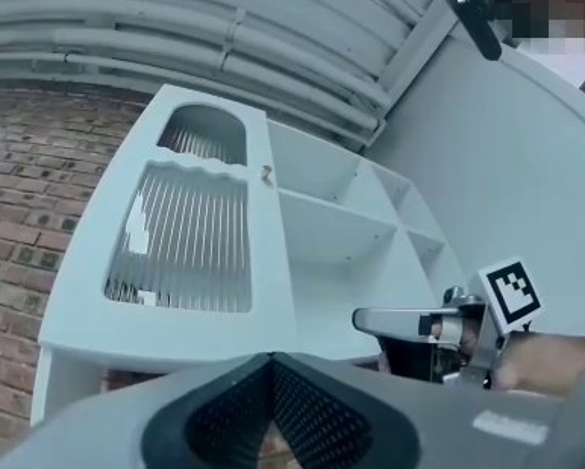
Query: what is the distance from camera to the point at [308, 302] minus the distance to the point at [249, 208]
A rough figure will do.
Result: 25 cm
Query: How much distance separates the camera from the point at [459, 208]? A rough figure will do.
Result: 106 cm
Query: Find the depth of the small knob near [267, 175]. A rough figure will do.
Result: 44 cm
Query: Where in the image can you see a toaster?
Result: The camera can't see the toaster from here.
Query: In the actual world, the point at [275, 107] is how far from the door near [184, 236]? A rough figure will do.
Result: 114 cm
